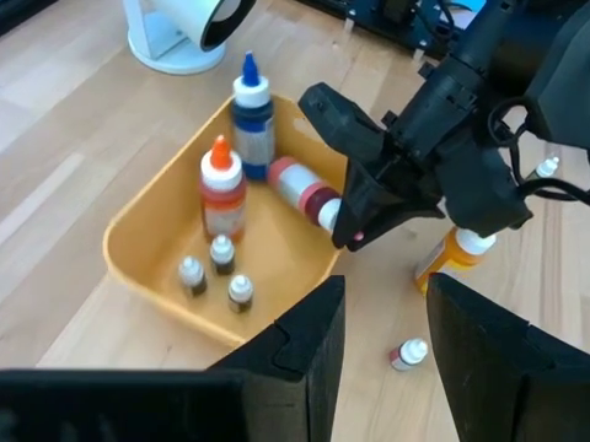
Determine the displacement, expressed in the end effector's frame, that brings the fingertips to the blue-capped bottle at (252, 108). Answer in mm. Left by 84 millimeters, then up by 35 millimeters, then forward by 222 millimeters.
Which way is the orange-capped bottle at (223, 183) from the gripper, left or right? Left.
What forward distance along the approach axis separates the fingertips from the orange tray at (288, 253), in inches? ~9.1 inches.
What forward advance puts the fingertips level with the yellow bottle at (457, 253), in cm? ~19.7 centimeters.
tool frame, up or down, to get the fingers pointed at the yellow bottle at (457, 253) Down.
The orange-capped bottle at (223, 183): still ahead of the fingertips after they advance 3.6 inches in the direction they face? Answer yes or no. Yes.
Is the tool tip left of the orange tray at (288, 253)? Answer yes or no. No.
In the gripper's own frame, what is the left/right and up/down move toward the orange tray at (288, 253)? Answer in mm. Left by 64 millimeters, then down by 91 millimeters.
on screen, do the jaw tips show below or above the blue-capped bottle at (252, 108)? Below.
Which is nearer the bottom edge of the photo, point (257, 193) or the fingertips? The fingertips.
